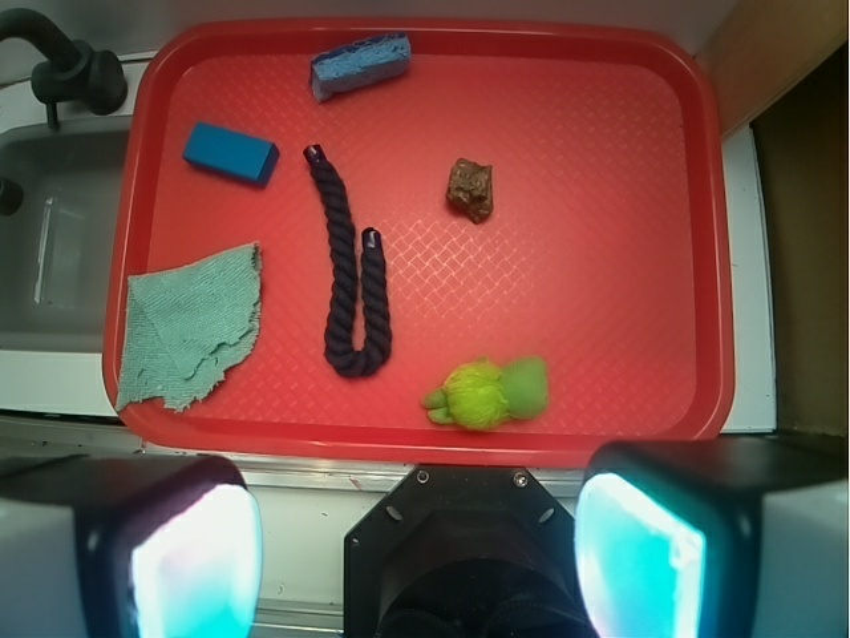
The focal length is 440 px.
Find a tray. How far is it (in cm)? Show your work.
Location: (598, 320)
Edge pixels: (117, 231), (729, 251)
Size in the image = √((729 - 117)² + (251 - 231)²) = 612 px
Real size ≈ 45.9 cm
Depth = focal length × real size / size in the image = 440 × 45.9 / 612 = 33.0 cm
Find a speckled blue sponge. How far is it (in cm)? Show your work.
Location: (360, 64)
Edge pixels: (311, 81), (410, 47)
Size in the image = √((410 - 311)² + (81 - 47)²) = 105 px
Real size ≈ 8.0 cm
Depth = focal length × real size / size in the image = 440 × 8.0 / 105 = 33.5 cm
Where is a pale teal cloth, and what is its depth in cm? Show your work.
Location: (187, 323)
Edge pixels: (188, 265), (188, 407)
Size in the image = 407 - 265 = 142 px
Real size ≈ 10.5 cm
Depth = focal length × real size / size in the image = 440 × 10.5 / 142 = 32.5 cm
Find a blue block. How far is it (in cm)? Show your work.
Location: (233, 152)
Edge pixels: (187, 141), (274, 167)
Size in the image = √((274 - 187)² + (167 - 141)²) = 91 px
Real size ≈ 7.2 cm
Depth = focal length × real size / size in the image = 440 × 7.2 / 91 = 34.8 cm
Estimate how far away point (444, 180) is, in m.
0.332
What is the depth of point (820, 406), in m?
0.280
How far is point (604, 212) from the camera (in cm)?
32.8
